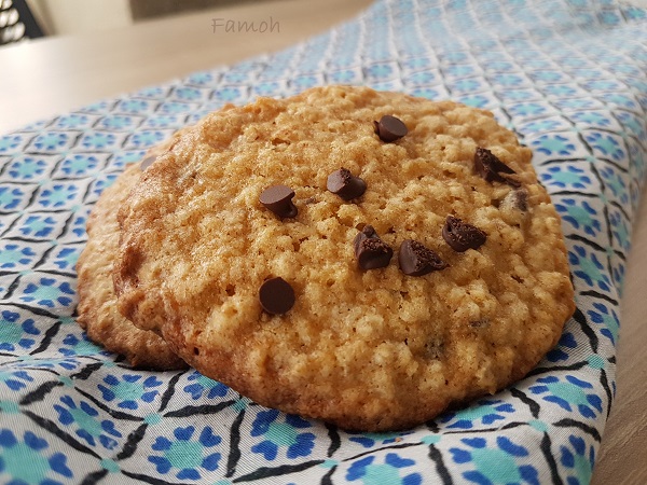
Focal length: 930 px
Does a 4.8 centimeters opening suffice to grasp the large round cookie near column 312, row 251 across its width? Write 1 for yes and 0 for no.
0
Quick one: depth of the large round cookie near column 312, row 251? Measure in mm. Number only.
187
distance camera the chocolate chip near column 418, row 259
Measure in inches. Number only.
7.3
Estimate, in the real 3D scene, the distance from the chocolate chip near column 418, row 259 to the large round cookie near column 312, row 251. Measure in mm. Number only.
22
